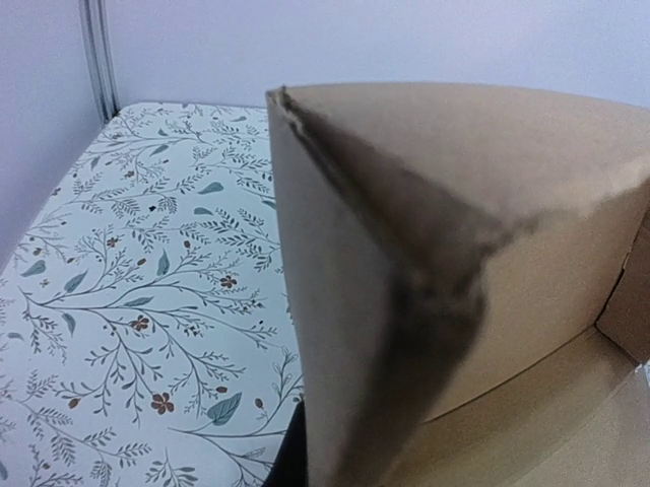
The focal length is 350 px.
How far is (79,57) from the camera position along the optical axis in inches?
15.65

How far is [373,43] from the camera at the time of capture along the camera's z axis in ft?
1.47

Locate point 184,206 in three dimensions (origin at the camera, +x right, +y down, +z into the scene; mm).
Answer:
(-154, -36, 367)

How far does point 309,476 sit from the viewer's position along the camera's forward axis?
0.201 feet

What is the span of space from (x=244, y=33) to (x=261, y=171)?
22.3 centimetres

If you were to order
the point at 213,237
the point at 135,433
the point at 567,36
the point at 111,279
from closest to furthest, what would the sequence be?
the point at 135,433, the point at 111,279, the point at 213,237, the point at 567,36

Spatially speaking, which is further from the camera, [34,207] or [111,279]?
[34,207]

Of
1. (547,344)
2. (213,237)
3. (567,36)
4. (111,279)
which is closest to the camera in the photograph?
(547,344)

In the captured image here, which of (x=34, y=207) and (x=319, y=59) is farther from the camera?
(x=319, y=59)

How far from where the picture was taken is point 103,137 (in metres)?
0.44

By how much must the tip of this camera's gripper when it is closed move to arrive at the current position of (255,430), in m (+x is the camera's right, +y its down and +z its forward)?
(-0.050, 0.091, 0.136)

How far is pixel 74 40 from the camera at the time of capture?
0.37m

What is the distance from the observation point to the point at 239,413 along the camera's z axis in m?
0.23

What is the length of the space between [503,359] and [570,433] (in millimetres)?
88

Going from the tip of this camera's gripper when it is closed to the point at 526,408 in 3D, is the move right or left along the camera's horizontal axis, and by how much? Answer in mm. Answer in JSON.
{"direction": "right", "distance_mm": 130}

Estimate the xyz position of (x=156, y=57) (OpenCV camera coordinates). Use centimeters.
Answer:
(-26.5, -29.1, 46.2)

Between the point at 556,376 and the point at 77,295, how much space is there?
40.6 centimetres

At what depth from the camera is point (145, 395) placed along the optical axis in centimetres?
22.9

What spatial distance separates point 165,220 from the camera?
13.76 inches

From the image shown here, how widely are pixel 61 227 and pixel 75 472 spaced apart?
26.4 centimetres

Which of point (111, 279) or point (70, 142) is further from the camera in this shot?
point (70, 142)

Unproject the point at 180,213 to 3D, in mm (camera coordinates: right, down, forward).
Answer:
(-156, -27, 360)

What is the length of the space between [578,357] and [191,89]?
609 millimetres

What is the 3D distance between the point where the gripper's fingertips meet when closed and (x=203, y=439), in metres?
0.18

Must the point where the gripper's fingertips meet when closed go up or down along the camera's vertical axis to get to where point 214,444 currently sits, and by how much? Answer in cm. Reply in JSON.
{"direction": "down", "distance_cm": 9.9}

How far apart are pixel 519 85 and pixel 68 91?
0.72 metres

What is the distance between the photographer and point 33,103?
0.33 meters
